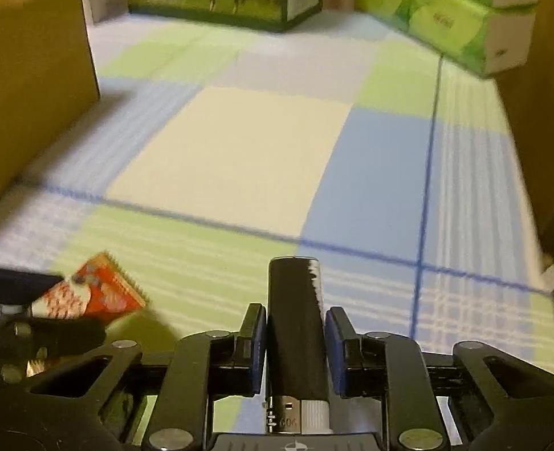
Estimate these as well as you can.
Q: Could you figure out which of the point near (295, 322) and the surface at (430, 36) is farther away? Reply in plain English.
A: Of the two, the point near (295, 322) and the surface at (430, 36), the farther is the surface at (430, 36).
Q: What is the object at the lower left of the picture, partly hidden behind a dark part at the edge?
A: It is a small, shiny red wrapper or packet with a crimped end.
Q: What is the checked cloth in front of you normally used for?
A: Covering a table
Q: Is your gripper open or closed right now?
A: Closed on an object
